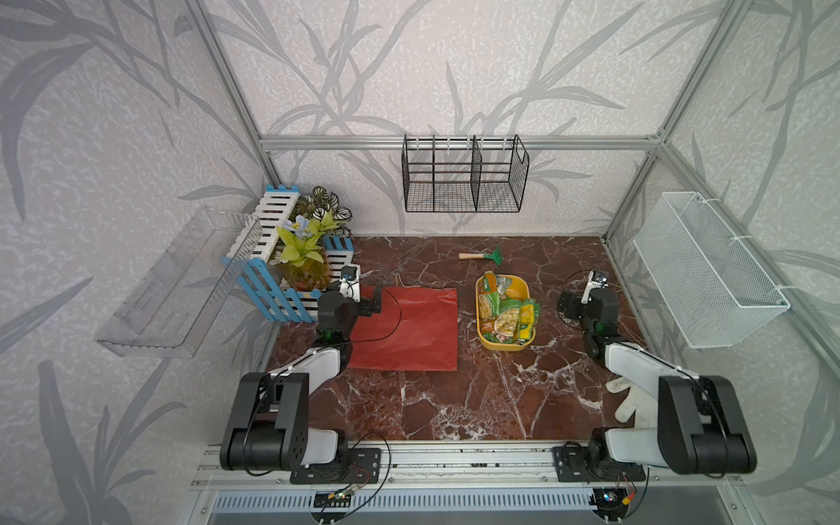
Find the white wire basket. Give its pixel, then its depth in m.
(723, 299), 0.630 m
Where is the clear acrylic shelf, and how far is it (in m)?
(166, 315), 0.652 m
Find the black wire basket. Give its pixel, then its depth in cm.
(440, 173), 106.3 cm
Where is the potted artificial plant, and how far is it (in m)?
(305, 255), 0.850 m
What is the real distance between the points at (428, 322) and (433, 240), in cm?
38.0
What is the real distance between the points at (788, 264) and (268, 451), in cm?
97.1
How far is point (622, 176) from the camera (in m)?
1.084
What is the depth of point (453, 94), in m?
0.881
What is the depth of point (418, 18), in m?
0.753
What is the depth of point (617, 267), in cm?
119.2
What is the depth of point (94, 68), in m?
0.532
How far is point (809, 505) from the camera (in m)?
0.602
